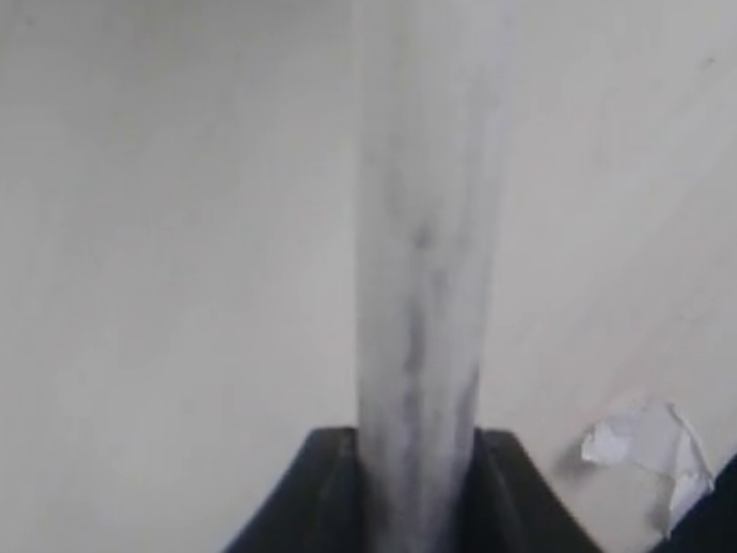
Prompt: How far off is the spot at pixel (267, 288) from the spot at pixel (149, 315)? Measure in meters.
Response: around 0.028 m

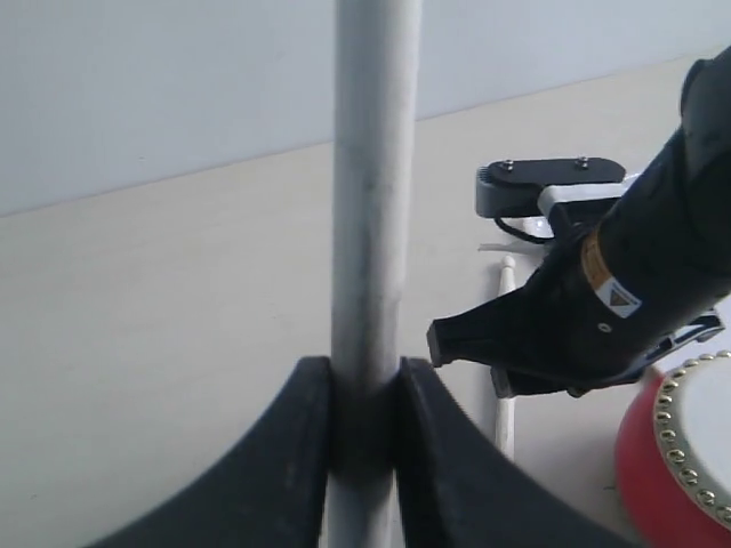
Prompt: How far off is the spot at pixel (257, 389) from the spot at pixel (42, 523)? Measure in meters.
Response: around 0.175 m

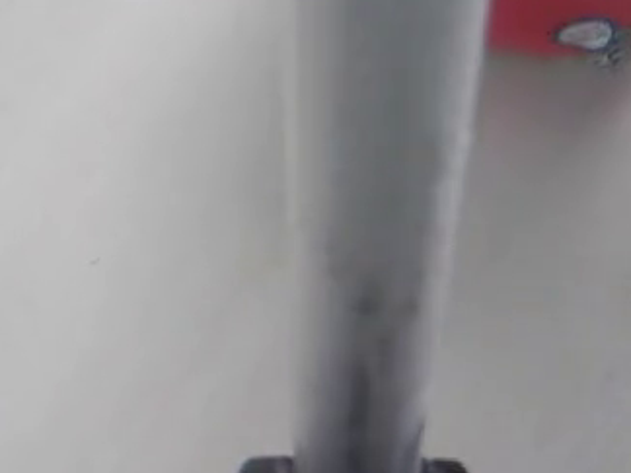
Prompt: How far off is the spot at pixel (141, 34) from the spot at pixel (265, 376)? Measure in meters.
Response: around 0.144 m

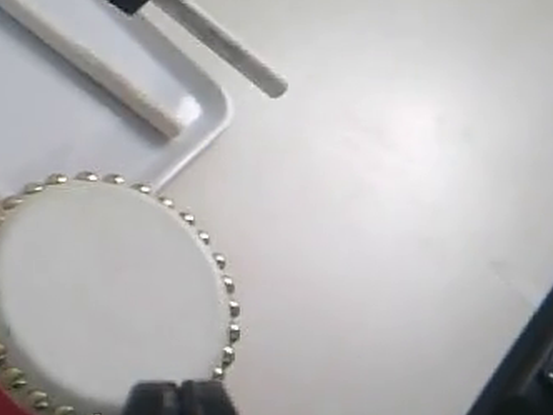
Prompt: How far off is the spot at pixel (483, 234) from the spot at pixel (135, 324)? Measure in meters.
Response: around 0.373 m

